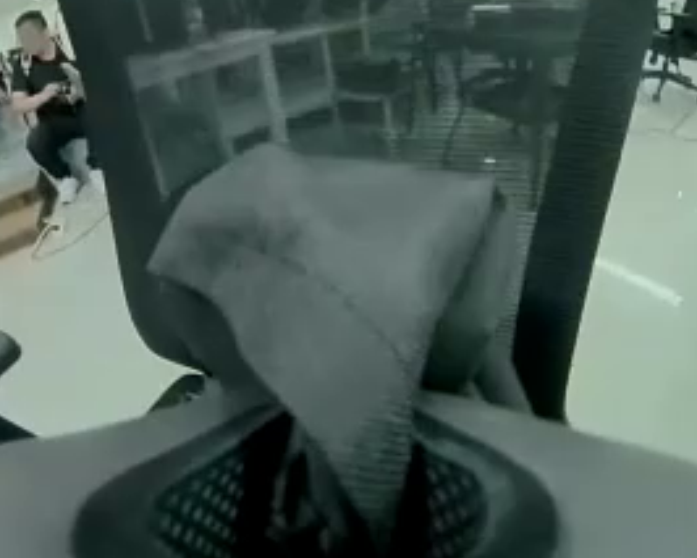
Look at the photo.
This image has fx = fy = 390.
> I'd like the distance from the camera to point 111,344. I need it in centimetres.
Point 111,344 sits about 126.2 cm away.
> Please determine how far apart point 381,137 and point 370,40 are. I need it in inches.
2.9 in
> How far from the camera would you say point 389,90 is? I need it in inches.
About 10.5 in from the camera.
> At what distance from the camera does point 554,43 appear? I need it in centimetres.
Around 20.5 cm.
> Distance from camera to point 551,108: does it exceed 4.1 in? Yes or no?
Yes
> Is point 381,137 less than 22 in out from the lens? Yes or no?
Yes
